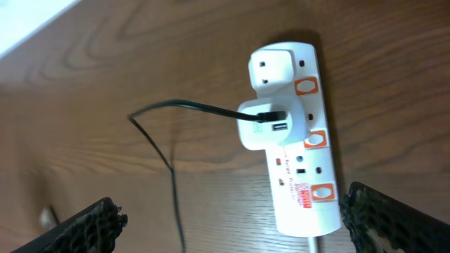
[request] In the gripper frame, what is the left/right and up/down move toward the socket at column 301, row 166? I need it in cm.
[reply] It's 8.1 cm to the right and 6.6 cm down.
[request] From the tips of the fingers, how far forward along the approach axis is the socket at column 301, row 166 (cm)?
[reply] 12.6 cm more.
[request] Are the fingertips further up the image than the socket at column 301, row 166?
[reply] No.
